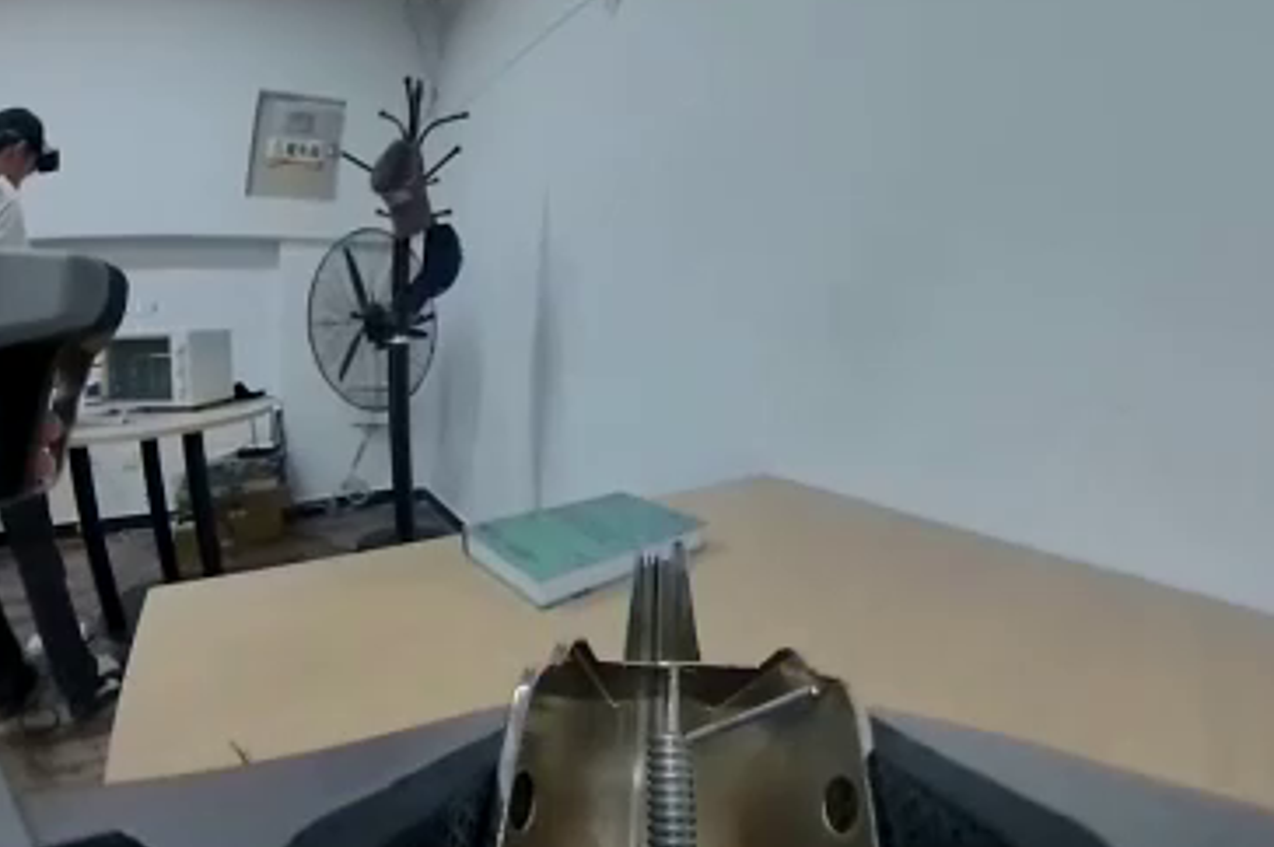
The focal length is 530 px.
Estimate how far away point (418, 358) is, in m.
2.076
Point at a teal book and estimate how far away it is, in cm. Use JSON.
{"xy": [582, 544], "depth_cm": 58.1}
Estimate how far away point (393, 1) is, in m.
2.305
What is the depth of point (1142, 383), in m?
0.614
